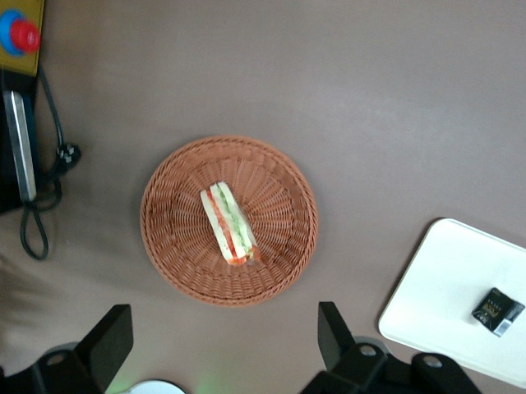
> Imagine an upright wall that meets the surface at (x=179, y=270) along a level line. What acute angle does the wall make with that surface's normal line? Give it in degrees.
61
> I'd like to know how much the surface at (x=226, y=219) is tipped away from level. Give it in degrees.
52
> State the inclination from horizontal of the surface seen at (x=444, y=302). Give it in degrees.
0
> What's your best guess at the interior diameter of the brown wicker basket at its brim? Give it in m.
0.272
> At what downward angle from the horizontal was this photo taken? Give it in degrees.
78
